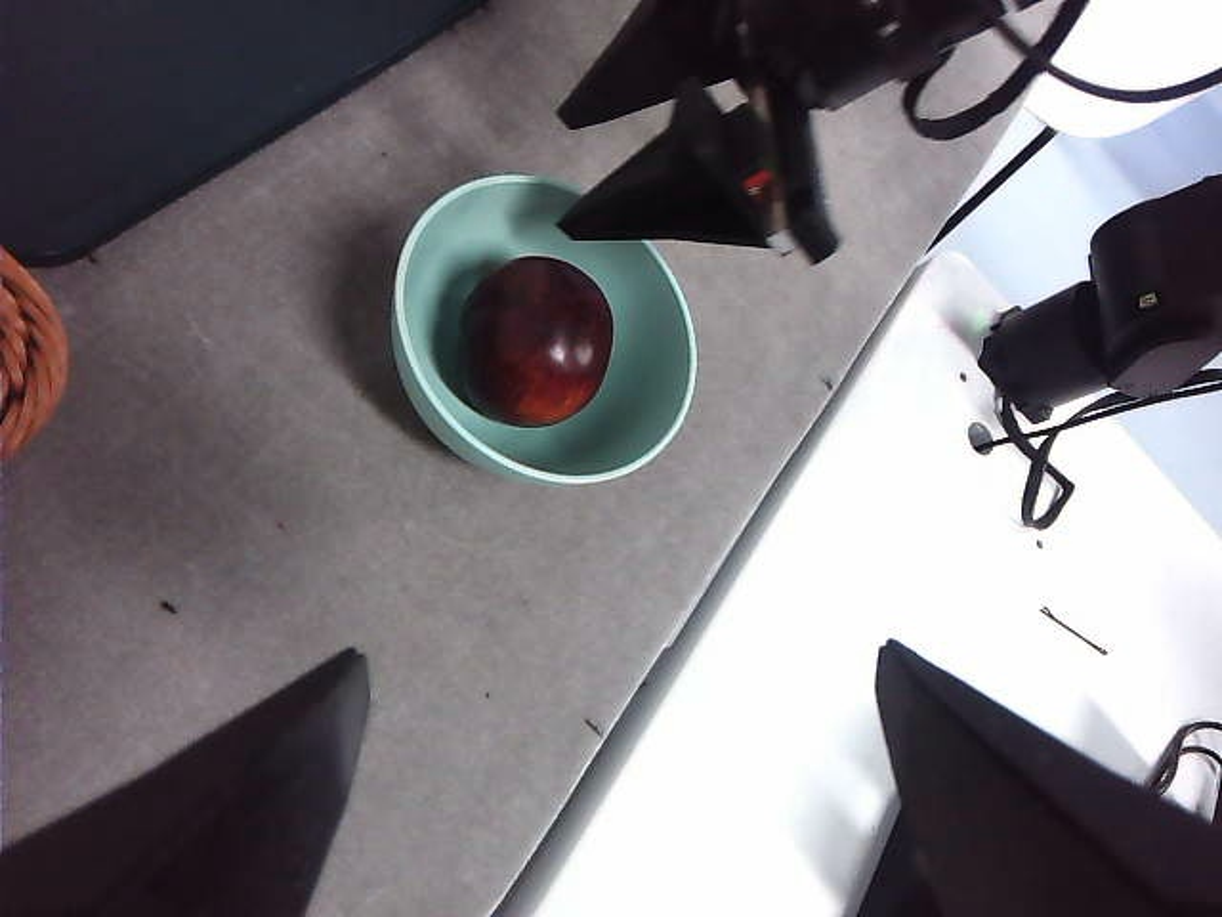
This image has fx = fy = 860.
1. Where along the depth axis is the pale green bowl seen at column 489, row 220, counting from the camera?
about 34.0cm
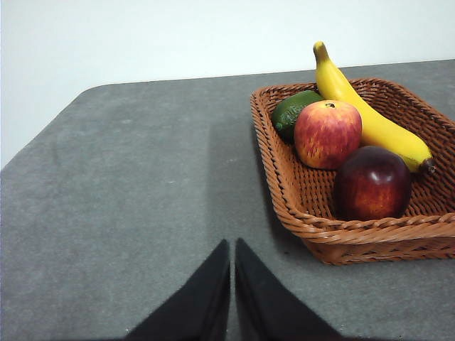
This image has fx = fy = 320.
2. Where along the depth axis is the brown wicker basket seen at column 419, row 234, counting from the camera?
about 20.4cm
